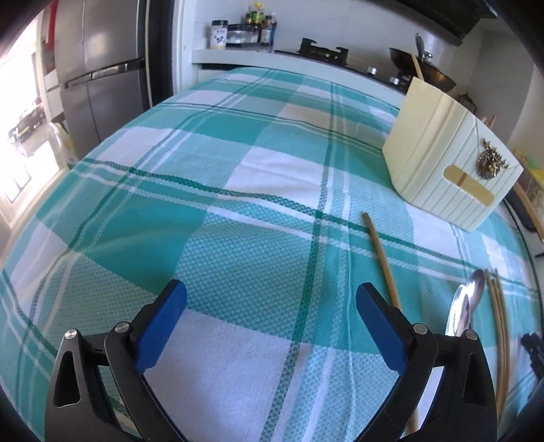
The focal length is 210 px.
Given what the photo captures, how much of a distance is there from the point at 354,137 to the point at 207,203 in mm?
236

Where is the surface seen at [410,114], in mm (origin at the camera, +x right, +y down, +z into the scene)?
(165, -131, 180)

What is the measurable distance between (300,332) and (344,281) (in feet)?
0.150

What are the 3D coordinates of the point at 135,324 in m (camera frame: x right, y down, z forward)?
(-0.055, 0.040, 0.066)

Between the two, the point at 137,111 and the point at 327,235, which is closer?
the point at 327,235

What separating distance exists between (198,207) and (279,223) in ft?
0.203

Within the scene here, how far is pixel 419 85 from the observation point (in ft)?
0.510

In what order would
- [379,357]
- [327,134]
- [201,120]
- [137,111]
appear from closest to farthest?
[379,357]
[201,120]
[327,134]
[137,111]

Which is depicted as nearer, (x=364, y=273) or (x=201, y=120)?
(x=364, y=273)

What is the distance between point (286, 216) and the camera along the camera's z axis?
157 mm

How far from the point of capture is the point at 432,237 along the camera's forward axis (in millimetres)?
169

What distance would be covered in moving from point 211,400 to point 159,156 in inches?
8.24

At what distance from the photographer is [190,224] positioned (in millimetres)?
140

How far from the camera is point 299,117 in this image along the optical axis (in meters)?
0.281

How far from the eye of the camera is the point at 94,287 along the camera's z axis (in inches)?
3.83

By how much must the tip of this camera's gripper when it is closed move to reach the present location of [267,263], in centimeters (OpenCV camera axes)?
(-0.1, -1.1, 0.0)

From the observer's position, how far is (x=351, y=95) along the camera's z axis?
43.9cm

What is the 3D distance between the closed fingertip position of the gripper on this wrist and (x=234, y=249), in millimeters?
30

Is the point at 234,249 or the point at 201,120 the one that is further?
the point at 201,120

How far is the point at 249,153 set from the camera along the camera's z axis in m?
0.202

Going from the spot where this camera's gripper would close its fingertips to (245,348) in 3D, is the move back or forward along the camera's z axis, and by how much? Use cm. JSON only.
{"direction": "back", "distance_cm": 3.4}

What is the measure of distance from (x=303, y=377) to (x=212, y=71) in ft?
2.490

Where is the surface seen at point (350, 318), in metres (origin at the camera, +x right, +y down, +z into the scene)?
(0.049, 0.058, 0.114)

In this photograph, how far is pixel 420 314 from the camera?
11.8cm

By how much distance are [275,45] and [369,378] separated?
124.4cm

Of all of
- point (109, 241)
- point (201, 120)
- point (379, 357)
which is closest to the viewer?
point (379, 357)

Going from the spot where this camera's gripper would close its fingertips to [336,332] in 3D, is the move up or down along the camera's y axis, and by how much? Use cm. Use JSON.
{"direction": "down", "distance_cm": 2.8}
